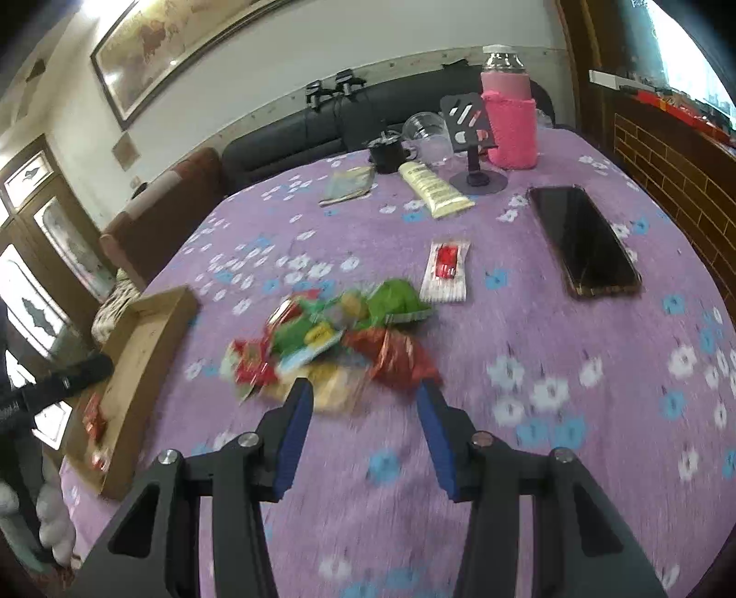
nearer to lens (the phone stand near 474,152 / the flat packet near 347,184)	The phone stand
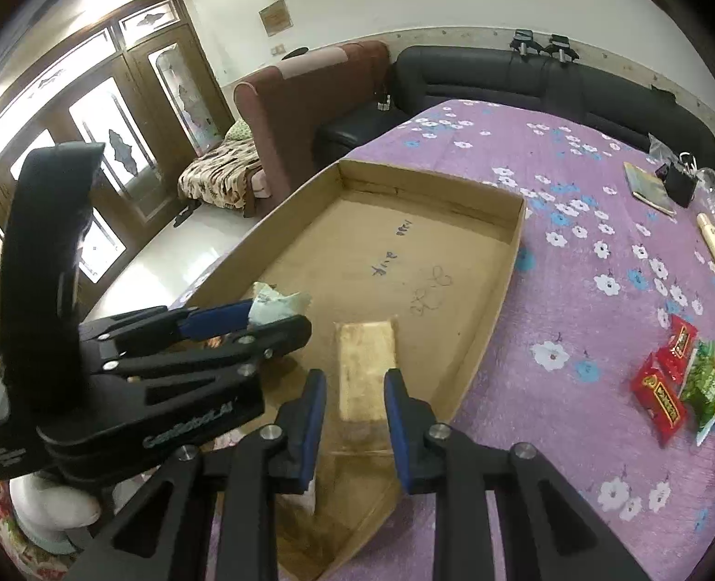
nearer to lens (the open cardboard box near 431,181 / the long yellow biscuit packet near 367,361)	The long yellow biscuit packet
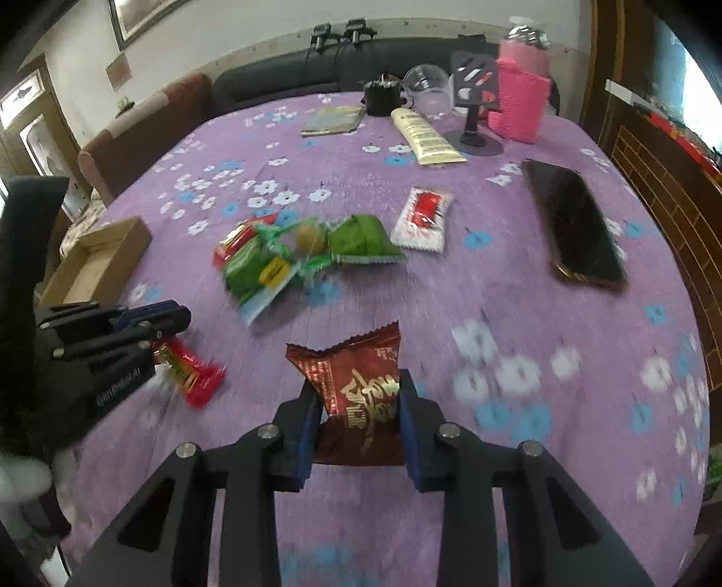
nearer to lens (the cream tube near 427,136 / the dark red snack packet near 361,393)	The dark red snack packet
